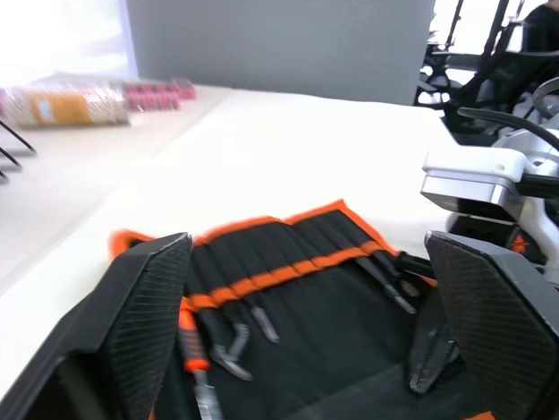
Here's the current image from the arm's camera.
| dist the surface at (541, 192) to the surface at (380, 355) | 11.8 cm. |
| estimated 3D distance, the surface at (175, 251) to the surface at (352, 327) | 15.4 cm. |
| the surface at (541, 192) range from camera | 17.1 cm. |
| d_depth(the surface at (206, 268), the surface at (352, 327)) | 3.3 cm. |
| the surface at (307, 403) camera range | 17.1 cm. |
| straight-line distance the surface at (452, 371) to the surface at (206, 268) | 16.1 cm. |
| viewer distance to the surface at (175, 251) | 8.8 cm. |
